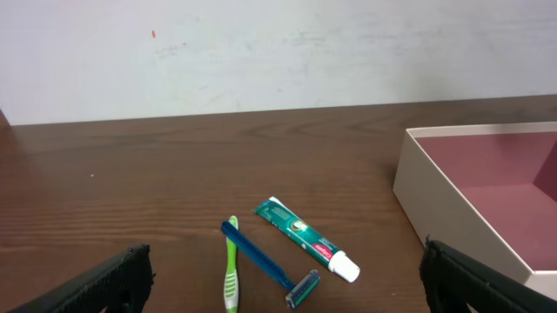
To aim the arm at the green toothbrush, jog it 4 cm to the left and 14 cm down.
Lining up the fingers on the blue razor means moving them 2 cm to the right and 14 cm down.
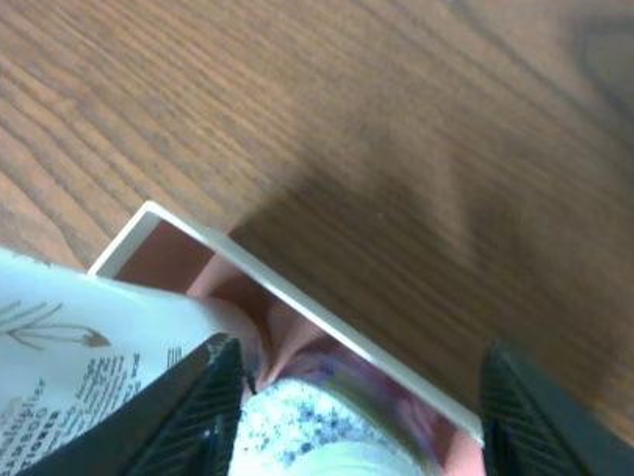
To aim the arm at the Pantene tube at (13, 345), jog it 5 cm to the left and 2 cm up.
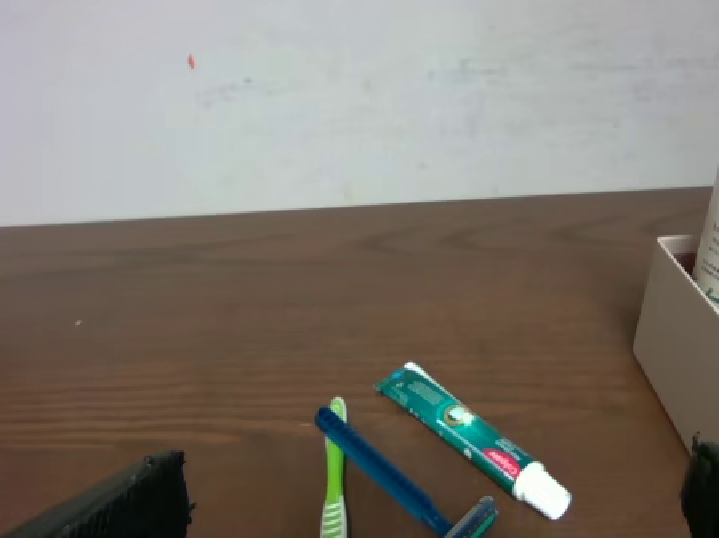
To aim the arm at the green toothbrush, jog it 4 cm to the left and 14 cm down.
